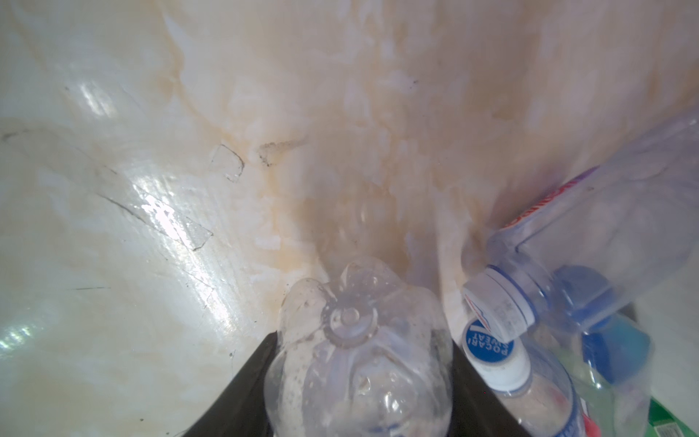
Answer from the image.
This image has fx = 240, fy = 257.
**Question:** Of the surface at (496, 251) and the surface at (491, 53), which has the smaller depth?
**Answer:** The surface at (491, 53).

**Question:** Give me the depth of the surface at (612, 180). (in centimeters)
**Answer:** 12.4 centimeters.

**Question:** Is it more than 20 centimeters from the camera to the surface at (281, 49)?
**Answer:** No.

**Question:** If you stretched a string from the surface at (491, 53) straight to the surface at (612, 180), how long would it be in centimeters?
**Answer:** 8.7 centimeters.

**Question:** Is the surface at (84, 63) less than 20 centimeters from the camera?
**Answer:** Yes.

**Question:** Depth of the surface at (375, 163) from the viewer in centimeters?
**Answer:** 11.9 centimeters.

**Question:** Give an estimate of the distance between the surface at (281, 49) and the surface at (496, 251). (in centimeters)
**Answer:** 14.2 centimeters.

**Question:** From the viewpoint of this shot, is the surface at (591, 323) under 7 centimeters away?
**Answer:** No.

